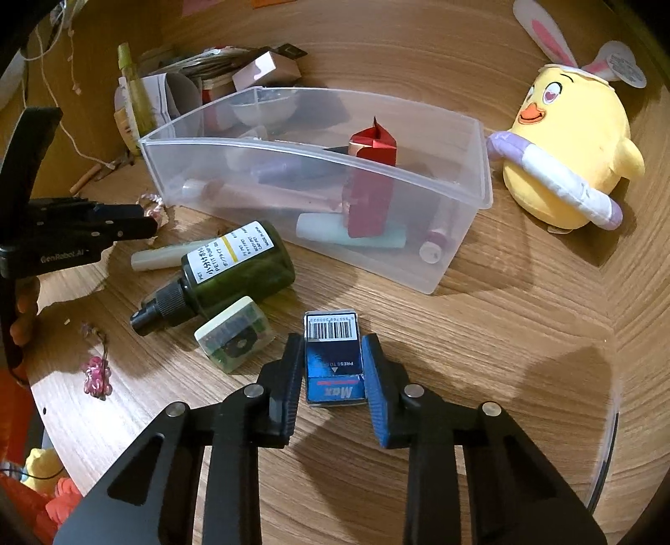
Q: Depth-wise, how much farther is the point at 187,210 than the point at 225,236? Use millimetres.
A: 84 mm
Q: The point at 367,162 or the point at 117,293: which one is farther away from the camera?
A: the point at 117,293
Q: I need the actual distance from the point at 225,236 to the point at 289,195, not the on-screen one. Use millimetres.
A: 43 mm
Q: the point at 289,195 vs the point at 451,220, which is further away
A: the point at 289,195
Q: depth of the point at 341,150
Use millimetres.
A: 206 mm
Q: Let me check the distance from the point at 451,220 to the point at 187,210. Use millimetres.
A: 219 mm
